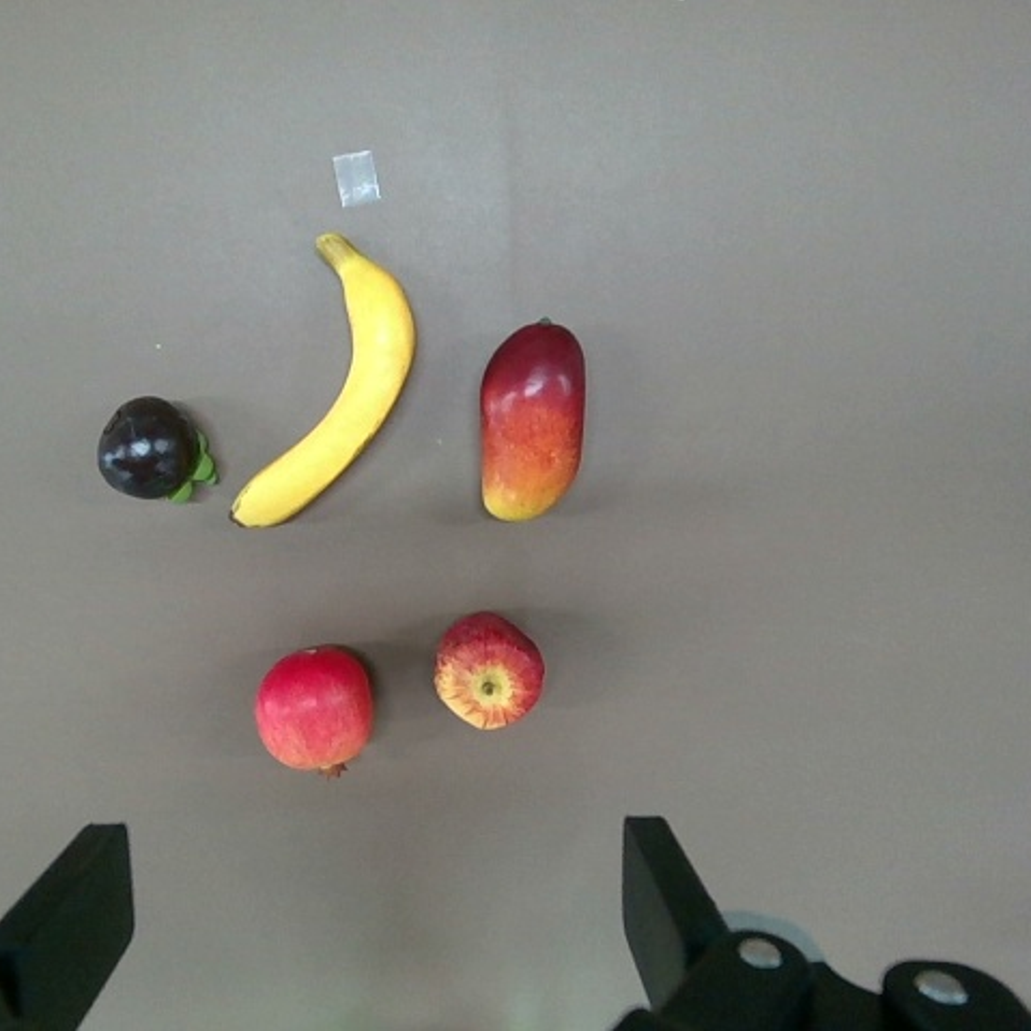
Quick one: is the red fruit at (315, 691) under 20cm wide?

Yes.

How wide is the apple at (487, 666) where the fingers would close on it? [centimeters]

7.1cm.

